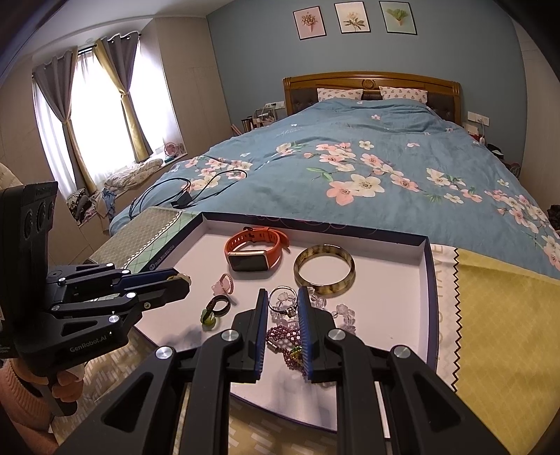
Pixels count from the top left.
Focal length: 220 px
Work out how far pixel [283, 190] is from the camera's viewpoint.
I'd estimate 19 inches.
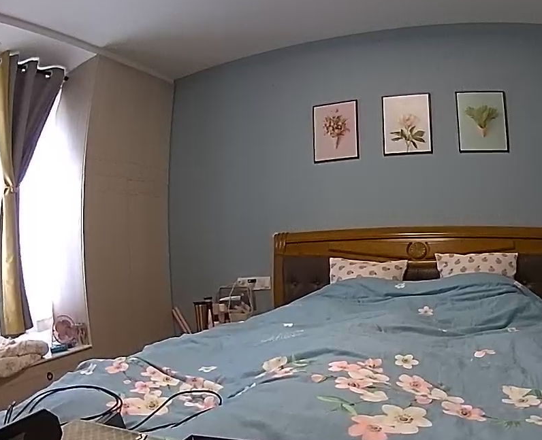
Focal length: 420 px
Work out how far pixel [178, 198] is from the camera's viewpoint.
I'd estimate 126 inches.
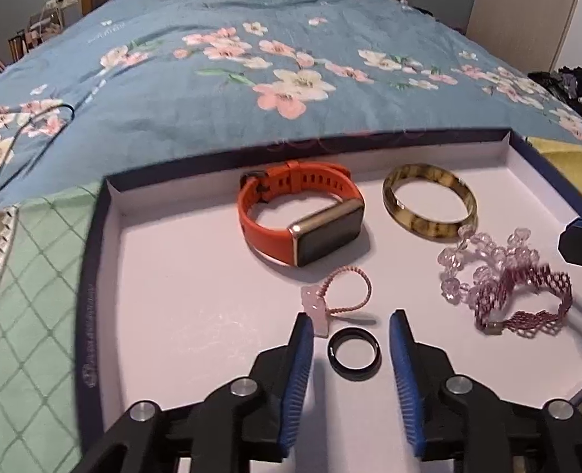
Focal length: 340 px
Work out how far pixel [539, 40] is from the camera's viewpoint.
I'd estimate 54 inches.
